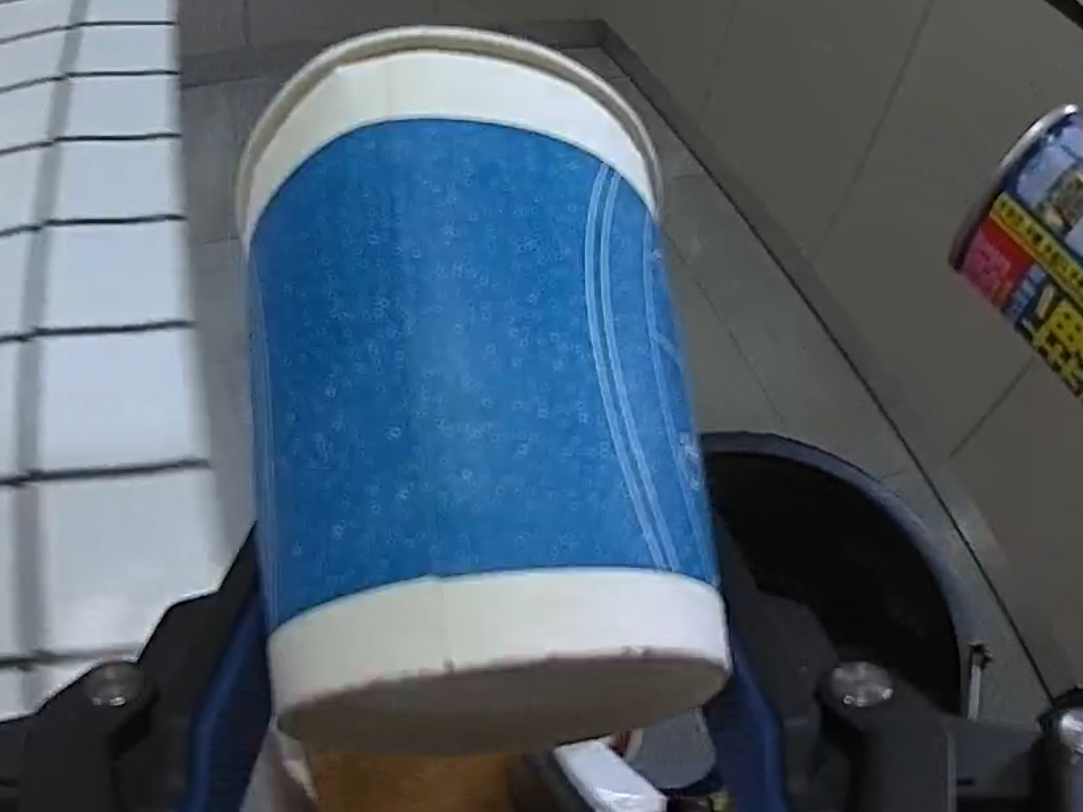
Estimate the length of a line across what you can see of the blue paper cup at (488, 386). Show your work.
Actual size: about 5.1 cm
Edge pixels: (254, 410), (683, 367)
Size in pixels = sqrt((683 - 254)^2 + (410 - 367)^2) = 431 px
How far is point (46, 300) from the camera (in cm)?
17.6
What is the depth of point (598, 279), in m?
0.093
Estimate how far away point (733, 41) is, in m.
1.446
